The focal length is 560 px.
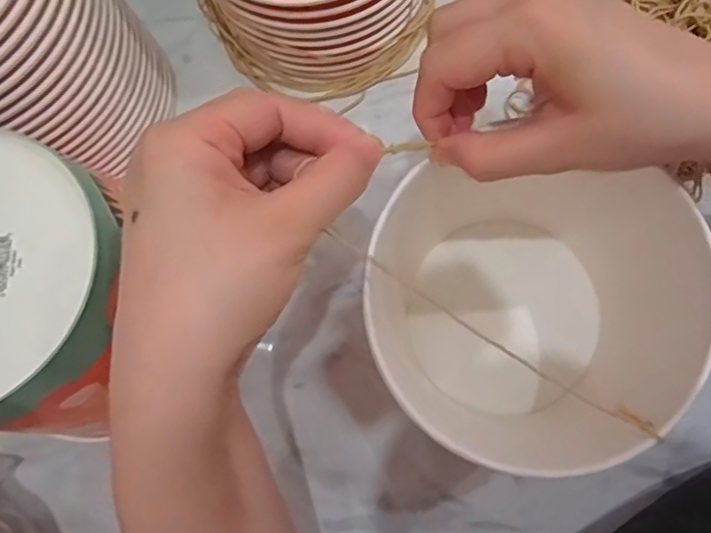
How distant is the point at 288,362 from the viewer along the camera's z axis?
1.286 ft

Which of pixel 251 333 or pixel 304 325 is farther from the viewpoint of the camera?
pixel 304 325

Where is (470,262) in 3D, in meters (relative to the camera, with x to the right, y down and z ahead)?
(0.081, -0.003, 0.380)

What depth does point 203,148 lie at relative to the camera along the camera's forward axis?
202 mm

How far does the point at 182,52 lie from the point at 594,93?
0.348 metres

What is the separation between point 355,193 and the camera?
0.218m

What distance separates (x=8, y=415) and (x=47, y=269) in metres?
0.070

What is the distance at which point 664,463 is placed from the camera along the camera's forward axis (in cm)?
35.1

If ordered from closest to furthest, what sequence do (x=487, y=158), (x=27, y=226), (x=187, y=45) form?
(x=487, y=158) < (x=27, y=226) < (x=187, y=45)

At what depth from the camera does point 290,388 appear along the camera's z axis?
0.388 m

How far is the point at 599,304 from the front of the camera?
1.198ft

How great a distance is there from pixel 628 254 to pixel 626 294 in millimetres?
26

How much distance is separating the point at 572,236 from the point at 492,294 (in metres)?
0.069

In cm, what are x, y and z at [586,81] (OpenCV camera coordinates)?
(8.6, -6.9, 19.7)

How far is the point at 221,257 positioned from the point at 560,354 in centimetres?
25.3

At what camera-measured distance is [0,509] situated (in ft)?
1.205

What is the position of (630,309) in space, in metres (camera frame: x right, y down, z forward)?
(0.183, 0.028, 0.354)

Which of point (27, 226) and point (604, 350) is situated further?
point (604, 350)

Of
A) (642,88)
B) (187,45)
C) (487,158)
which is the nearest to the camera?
(642,88)

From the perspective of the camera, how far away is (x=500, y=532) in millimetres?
355

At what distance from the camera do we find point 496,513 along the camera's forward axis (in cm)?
35.7

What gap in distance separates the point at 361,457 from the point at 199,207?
236mm

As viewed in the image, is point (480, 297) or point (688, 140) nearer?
point (688, 140)
